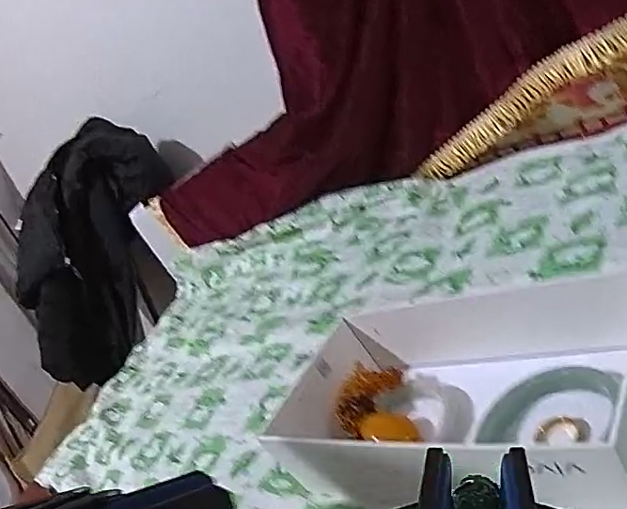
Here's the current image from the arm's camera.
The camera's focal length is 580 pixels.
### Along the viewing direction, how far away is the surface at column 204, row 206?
That's 726 mm.

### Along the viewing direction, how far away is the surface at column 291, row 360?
That's 429 mm.

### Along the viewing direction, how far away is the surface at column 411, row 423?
That's 280 mm.

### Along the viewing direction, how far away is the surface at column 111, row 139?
That's 1168 mm.

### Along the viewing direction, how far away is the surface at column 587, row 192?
That's 375 mm.

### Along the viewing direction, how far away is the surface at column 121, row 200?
That's 1180 mm.

